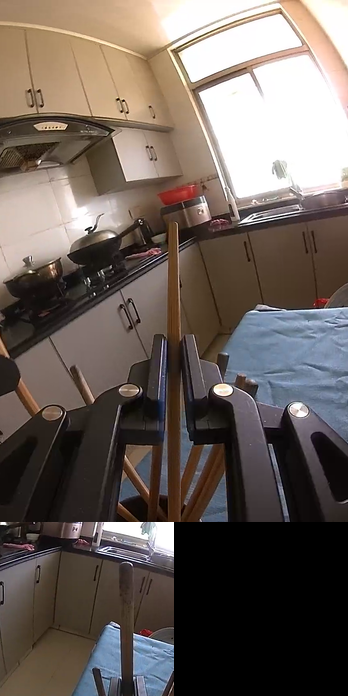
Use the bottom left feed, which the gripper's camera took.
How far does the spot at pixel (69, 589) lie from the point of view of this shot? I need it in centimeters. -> 171
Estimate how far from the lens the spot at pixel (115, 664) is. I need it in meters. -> 0.49
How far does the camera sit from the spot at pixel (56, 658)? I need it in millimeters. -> 1507
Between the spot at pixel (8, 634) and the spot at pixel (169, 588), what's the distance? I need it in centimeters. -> 118
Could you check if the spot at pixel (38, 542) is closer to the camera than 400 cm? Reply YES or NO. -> YES
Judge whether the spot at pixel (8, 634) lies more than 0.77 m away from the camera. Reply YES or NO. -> YES
